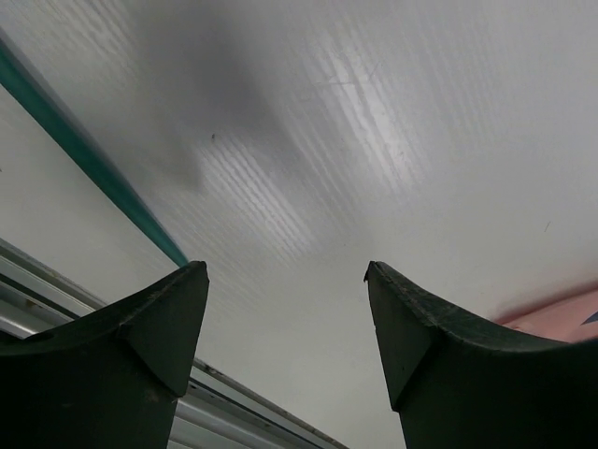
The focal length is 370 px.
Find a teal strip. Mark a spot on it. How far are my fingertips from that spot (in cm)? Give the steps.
Where the fingertips would meet: at (287, 269), depth ≈ 14.9 cm
Teal strip: at (93, 168), depth ≈ 15.4 cm
Forward = object depth - fingertip depth = 15.4 - 14.9 = 0.5 cm
Right of the fingertips ≈ -8.2 cm
Down from the fingertips ≈ -4.2 cm
Straight-line distance = sqrt(forward^2 + right^2 + down^2) = sqrt(0.5^2 + (-8.2)^2 + (-4.2)^2) = 9.2 cm
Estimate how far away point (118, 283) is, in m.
0.193
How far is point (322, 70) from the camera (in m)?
0.148
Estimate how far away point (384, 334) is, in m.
0.132
